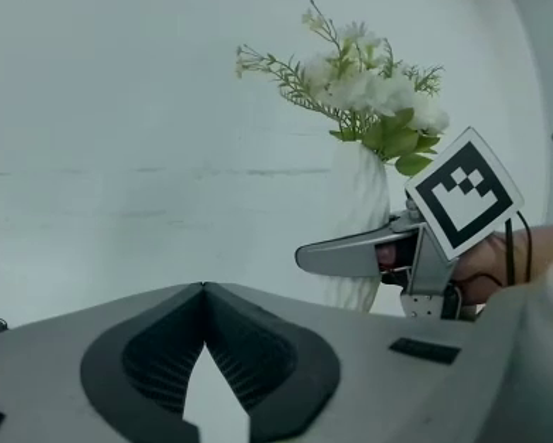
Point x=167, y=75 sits 399 millimetres from the camera.
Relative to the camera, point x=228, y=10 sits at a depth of 406 millimetres.
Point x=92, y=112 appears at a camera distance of 350 millimetres.
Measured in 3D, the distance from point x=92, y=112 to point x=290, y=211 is 598 millimetres.
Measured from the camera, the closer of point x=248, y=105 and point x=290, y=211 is point x=248, y=105.
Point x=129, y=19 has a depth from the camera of 311 millimetres.
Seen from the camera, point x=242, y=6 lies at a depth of 417 millimetres.
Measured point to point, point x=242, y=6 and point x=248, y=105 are 316 millimetres apart.
